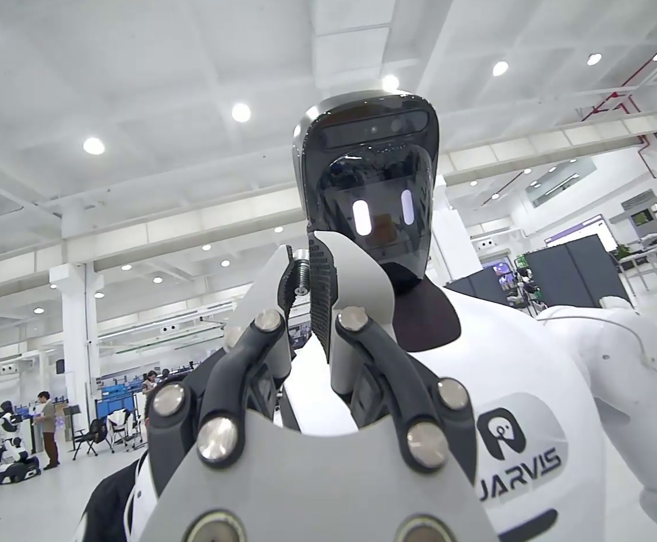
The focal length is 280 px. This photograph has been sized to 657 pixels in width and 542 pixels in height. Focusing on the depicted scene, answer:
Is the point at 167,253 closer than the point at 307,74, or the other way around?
the point at 307,74

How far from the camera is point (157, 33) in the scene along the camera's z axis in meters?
2.298

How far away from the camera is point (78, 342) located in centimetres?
464.2

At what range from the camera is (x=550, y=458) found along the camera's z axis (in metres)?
0.198

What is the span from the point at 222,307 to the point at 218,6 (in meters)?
5.314

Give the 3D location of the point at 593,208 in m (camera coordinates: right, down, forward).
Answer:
(5.615, -1.311, 5.499)

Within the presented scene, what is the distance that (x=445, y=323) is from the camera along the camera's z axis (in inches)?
11.15

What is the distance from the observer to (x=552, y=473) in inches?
7.76

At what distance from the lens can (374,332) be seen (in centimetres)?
8.5

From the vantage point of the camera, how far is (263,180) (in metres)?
4.571

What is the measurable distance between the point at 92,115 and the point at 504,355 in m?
4.183

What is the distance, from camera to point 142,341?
615.0 cm

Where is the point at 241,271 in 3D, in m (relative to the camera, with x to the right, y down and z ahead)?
(-2.040, 0.016, 6.416)

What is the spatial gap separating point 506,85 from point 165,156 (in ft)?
16.781

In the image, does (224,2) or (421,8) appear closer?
(224,2)

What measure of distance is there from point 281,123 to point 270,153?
0.541 metres

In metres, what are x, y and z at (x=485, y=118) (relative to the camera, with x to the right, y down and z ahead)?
(2.687, -2.618, 4.509)

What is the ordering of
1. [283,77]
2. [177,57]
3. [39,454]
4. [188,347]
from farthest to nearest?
1. [188,347]
2. [39,454]
3. [283,77]
4. [177,57]

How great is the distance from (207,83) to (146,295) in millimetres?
5099

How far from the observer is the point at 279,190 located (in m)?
4.732

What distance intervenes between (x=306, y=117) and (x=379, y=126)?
0.268 ft

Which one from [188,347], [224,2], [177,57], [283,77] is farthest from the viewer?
[188,347]

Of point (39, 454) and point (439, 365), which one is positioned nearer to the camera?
point (439, 365)
